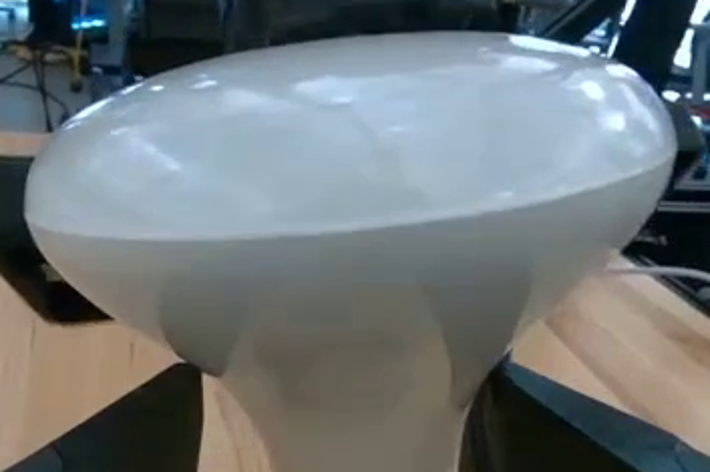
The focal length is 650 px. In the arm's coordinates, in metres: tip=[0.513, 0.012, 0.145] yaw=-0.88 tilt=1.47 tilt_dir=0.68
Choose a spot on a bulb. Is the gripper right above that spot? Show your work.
Bulb: pixel (276, 260)
Spot straight below the gripper: below the image
Offset right in the image ≈ -0.015 m
Offset up in the image ≈ -0.026 m (measured in the arm's xy plane; from this camera angle, the point appears above the landing spot)
Image right, in the arm's axes = (cos(yaw), sin(yaw)) = (cos(-0.88), sin(-0.88)) = (0.637, -0.771)
Image up, in the arm's axes = (-sin(yaw), cos(yaw)) = (0.771, 0.637)
Move = offset right * image right + offset up * image up = -0.015 * (0.637, -0.771) + (-0.026) * (0.771, 0.637) = (-0.030, -0.005) m
Target = tip + move = (0.513, 0.012) + (-0.030, -0.005) = (0.483, 0.007) m
Length of the move = sqrt((-0.030)^2 + (-0.005)^2) = 0.030 m
Lined up (within 0.02 m)? 0.030 >= 0.02, so no
